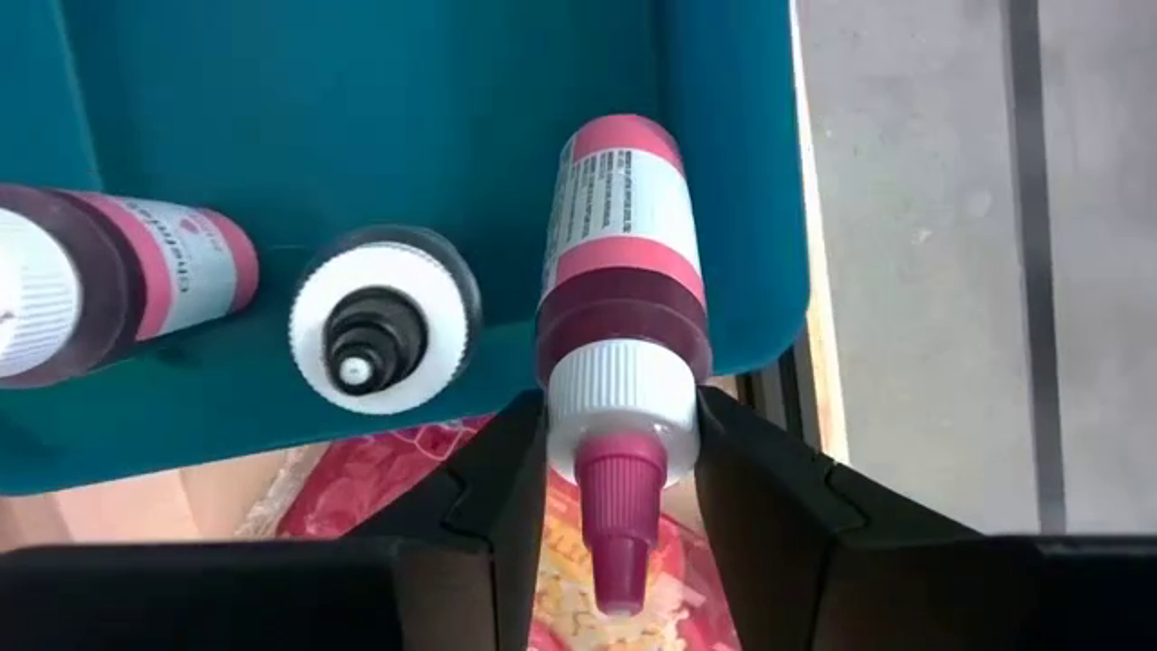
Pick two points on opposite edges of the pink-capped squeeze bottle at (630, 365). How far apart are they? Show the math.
Real size ≈ 3.2 cm
Opposite edges: (537, 365), (709, 365)
Size in pixels = 709 − 537 = 172 px
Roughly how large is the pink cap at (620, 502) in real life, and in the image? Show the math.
Real size ≈ 2.5 cm
Opposite edges: (620, 434), (620, 613)
Size in pixels = 613 − 434 = 179 px
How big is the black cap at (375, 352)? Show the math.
Real size ≈ 1.7 cm
Opposite edges: (375, 288), (375, 391)
Size in pixels = 391 − 288 = 103 px
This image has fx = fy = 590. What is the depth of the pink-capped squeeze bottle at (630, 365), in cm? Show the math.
Depth = focal length × real size ÷ size in pixels = 590 × 3.2 ÷ 172 = 11.0 cm
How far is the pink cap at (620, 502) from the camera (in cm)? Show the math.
Depth = focal length × real size ÷ size in pixels = 590 × 2.5 ÷ 179 = 8.2 cm
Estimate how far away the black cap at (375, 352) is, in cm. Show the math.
Depth = focal length × real size ÷ size in pixels = 590 × 1.7 ÷ 103 = 9.7 cm
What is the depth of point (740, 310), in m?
0.15
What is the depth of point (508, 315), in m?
0.19
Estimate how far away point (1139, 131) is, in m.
1.30
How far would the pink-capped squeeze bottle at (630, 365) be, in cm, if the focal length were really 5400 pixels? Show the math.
Depth = focal length × real size ÷ size in pixels = 5400 × 3.2 ÷ 172 = 100.5 cm
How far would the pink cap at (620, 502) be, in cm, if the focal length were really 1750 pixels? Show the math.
Depth = focal length × real size ÷ size in pixels = 1750 × 2.5 ÷ 179 = 24.4 cm
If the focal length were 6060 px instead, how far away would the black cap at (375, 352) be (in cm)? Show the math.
Depth = focal length × real size ÷ size in pixels = 6060 × 1.7 ÷ 103 = 100.0 cm
